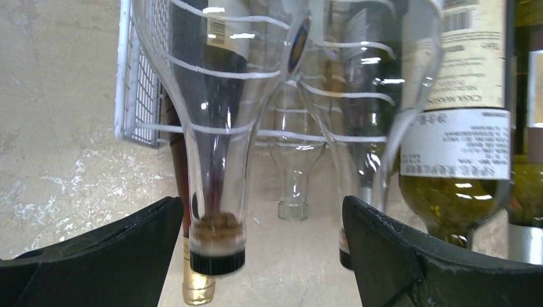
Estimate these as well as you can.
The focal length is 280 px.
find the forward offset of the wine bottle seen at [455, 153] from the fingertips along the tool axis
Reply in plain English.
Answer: The gripper's remaining advance to be level with the wine bottle seen at [455, 153] is 4.1cm.
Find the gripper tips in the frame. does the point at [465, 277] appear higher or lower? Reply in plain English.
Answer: In the frame, the point at [465, 277] appears lower than the gripper tips.
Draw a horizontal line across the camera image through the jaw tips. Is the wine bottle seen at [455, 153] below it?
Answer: No.
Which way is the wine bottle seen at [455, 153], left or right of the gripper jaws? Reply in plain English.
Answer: With the gripper as reference, the wine bottle seen at [455, 153] sits to the right.
